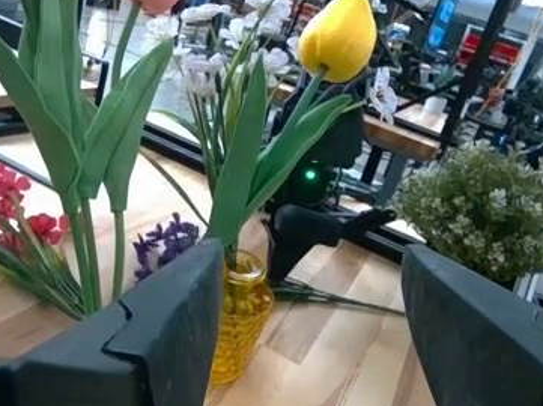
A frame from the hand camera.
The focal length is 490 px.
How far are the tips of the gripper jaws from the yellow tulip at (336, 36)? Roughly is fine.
5 in
